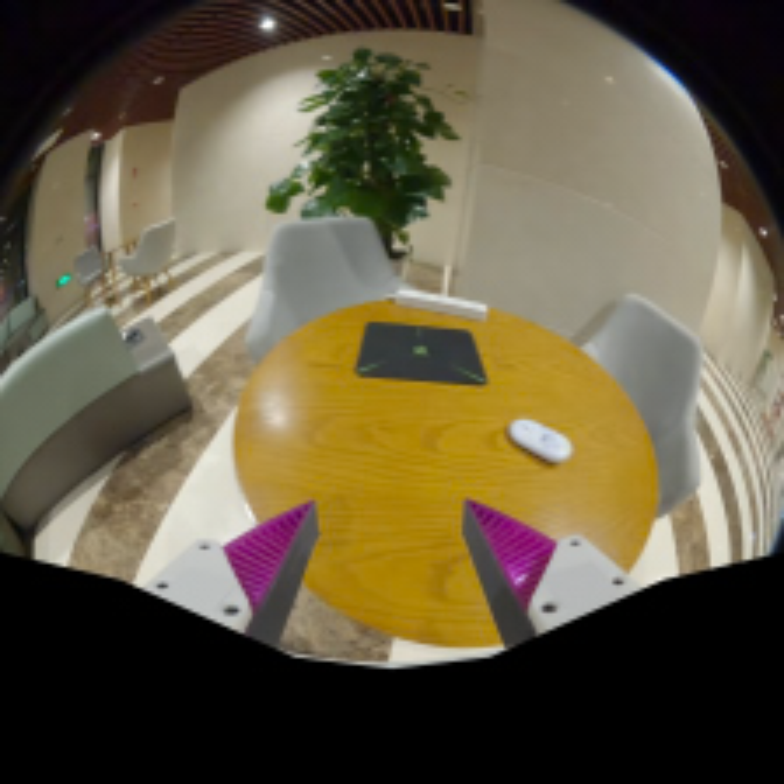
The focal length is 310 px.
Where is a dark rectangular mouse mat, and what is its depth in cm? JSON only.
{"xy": [425, 351], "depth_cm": 62.1}
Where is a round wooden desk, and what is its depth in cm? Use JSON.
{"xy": [351, 439], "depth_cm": 43.4}
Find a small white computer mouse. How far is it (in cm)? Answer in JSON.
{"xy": [540, 439], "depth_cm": 42.4}
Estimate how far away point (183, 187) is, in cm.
312.4
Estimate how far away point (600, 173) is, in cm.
72.4
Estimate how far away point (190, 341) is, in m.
1.979
